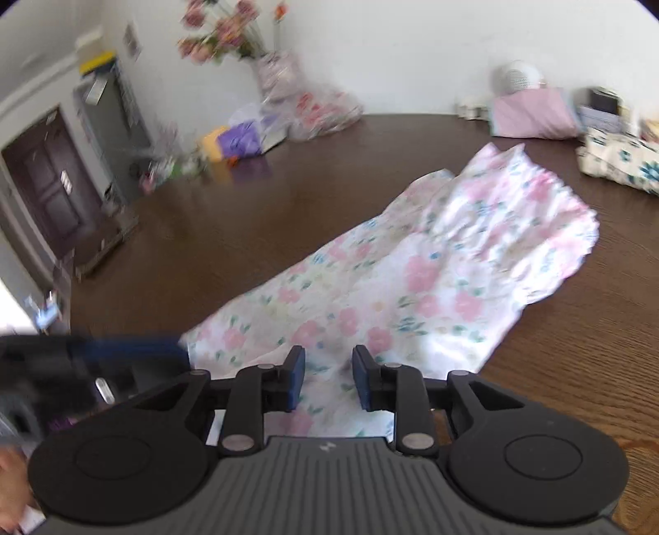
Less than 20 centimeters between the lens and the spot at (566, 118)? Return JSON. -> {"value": false}
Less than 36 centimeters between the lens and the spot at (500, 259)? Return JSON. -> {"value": true}
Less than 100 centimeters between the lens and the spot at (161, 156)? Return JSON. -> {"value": false}
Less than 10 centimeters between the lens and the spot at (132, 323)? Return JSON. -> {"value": false}
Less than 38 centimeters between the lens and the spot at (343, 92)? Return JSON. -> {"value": false}
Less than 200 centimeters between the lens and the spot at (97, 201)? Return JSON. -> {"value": false}
